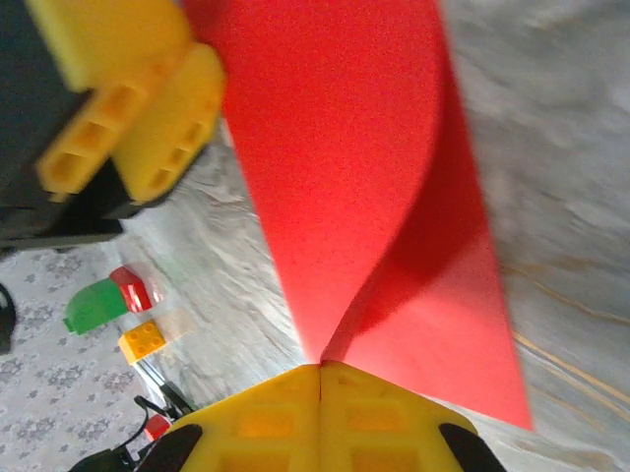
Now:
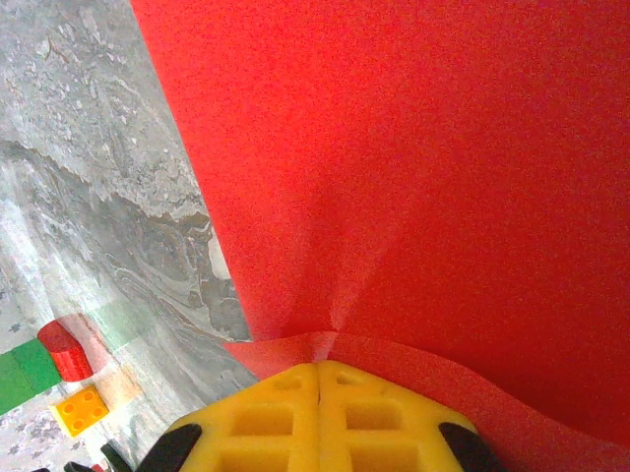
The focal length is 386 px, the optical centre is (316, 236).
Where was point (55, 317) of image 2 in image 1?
[125, 263]
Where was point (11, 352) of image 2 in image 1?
[90, 286]
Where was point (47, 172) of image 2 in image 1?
hidden
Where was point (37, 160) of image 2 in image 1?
hidden
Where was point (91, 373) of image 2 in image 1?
[152, 308]
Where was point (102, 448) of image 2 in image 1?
[161, 388]
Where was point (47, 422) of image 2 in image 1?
[117, 376]
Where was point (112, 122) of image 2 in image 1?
hidden
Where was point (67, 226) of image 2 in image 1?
hidden
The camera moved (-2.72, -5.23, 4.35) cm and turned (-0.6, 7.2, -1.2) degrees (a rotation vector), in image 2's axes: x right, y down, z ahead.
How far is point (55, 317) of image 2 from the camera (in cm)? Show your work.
In image 1: (125, 263)
Lens distortion: small
With the camera's turn undone = (125, 263) rotated by (0.6, -7.2, 1.2) degrees = (60, 256)
Disparity in y = 256 - 317 = -61 px
Pixels from centre = 256 - 236 = 20 px
Depth = (focal length * move down - pixels from centre * move ahead) / disparity = (386 * (-5.23) - 20 * 4.35) / (-61) = (-2018.78 - 87) / (-61) = -2105.78 / (-61) = 34.5 cm
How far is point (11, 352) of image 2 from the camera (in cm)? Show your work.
In image 1: (90, 286)
Lens distortion: small
With the camera's turn undone = (90, 286) rotated by (0.6, -7.2, 1.2) degrees = (19, 280)
Disparity in y = 280 - 352 = -72 px
Pixels from centre = 280 - 236 = 44 px
Depth = (focal length * move down - pixels from centre * move ahead) / disparity = (386 * (-5.23) - 44 * 4.35) / (-72) = (-2018.78 - 191.4) / (-72) = -2210.18 / (-72) = 30.7 cm
